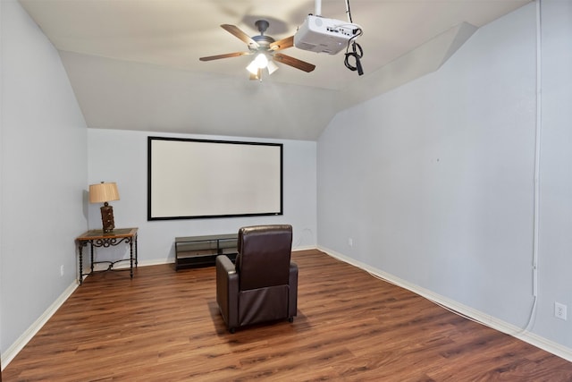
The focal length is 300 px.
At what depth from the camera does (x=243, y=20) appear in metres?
2.84

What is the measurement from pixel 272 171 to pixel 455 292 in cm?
366

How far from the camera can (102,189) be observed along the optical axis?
4105 mm

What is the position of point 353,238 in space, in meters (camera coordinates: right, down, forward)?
(1.14, 0.80, 5.01)

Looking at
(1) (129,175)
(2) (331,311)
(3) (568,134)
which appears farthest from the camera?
(1) (129,175)

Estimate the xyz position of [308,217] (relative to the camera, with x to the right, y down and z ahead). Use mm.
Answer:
(474, 558, 6176)

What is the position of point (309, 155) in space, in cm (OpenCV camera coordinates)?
(49, -74, 617)

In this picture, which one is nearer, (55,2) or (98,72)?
(55,2)

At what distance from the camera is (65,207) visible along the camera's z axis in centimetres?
355

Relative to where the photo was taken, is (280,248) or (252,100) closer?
(280,248)

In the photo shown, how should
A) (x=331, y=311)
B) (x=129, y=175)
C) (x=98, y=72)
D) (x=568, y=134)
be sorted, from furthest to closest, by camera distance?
(x=129, y=175) > (x=98, y=72) > (x=331, y=311) > (x=568, y=134)

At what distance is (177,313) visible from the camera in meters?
3.15

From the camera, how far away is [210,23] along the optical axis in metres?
2.87

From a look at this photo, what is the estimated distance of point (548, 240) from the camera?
8.17ft

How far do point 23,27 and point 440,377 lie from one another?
4445 millimetres

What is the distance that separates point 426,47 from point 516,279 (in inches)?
100

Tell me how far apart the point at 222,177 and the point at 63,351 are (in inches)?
135

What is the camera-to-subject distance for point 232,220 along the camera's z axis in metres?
5.54

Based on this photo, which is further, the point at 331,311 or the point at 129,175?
the point at 129,175

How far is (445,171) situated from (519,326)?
5.34 ft

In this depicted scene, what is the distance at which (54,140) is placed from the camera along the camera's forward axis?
10.7 feet

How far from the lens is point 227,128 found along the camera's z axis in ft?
17.3

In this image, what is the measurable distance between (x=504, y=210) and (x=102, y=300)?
14.5 feet
